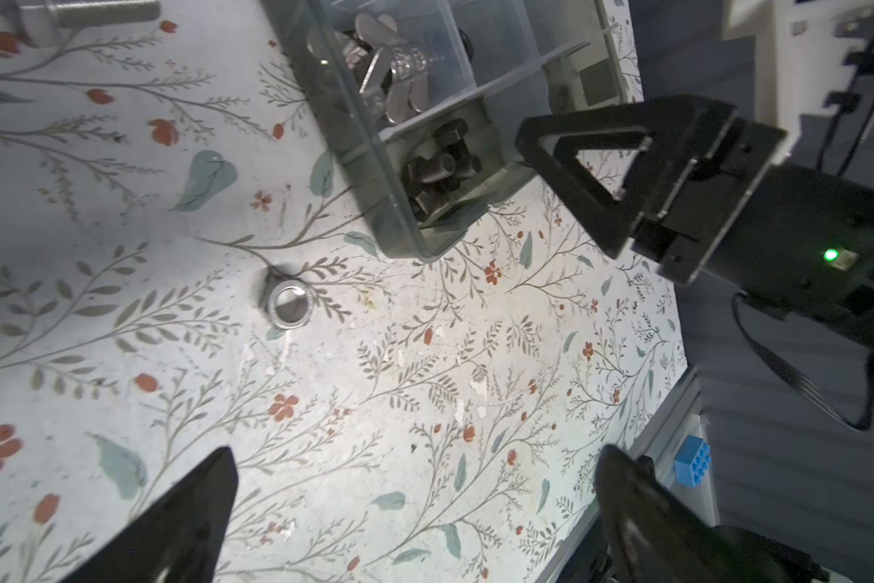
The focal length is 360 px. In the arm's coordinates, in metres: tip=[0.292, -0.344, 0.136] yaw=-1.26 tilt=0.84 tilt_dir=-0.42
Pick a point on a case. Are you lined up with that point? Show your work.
Case: pixel (402, 239)
Where the gripper would land if lowered vertically: (272, 389)
Gap right in the image ≈ 0.055 m
Gap up in the image ≈ 0.075 m
Image right, in the arm's axes = (cos(yaw), sin(yaw)) = (cos(-1.26), sin(-1.26)) = (0.306, -0.952)
Image up, in the arm's axes = (-sin(yaw), cos(yaw)) = (0.952, 0.306)
Move = gap right · image right + gap up · image up = 0.055 · (0.306, -0.952) + 0.075 · (0.952, 0.306) = (0.088, -0.029) m
Goal = tip + move = (0.292, -0.344) + (0.088, -0.029) = (0.380, -0.373) m
Length of the move = √(0.088² + (-0.029)²) = 0.093 m
Lined up (within 0.02 m)? 0.093 ≥ 0.02, so no
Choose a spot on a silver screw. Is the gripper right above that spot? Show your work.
Silver screw: pixel (77, 2)
Where the gripper would land if lowered vertically: (272, 389)
Gap right in the image ≈ -0.084 m
Gap up in the image ≈ 0.148 m
Image right, in the arm's axes = (cos(yaw), sin(yaw)) = (cos(-1.26), sin(-1.26)) = (0.306, -0.952)
Image up, in the arm's axes = (-sin(yaw), cos(yaw)) = (0.952, 0.306)
Move = gap right · image right + gap up · image up = -0.084 · (0.306, -0.952) + 0.148 · (0.952, 0.306) = (0.115, 0.125) m
Goal = tip + move = (0.292, -0.344) + (0.115, 0.125) = (0.407, -0.219) m
Length of the move = √(0.115² + 0.125²) = 0.170 m
Lined up (within 0.02 m)? 0.170 ≥ 0.02, so no
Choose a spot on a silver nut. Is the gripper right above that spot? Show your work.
Silver nut: pixel (287, 303)
Where the gripper would land if lowered vertically: (272, 389)
Gap right in the image ≈ 0.003 m
Gap up in the image ≈ 0.041 m
Image right, in the arm's axes = (cos(yaw), sin(yaw)) = (cos(-1.26), sin(-1.26)) = (0.306, -0.952)
Image up, in the arm's axes = (-sin(yaw), cos(yaw)) = (0.952, 0.306)
Move = gap right · image right + gap up · image up = 0.003 · (0.306, -0.952) + 0.041 · (0.952, 0.306) = (0.040, 0.010) m
Goal = tip + move = (0.292, -0.344) + (0.040, 0.010) = (0.332, -0.334) m
Length of the move = √(0.040² + 0.010²) = 0.041 m
Lined up (within 0.02 m)? 0.041 ≥ 0.02, so no
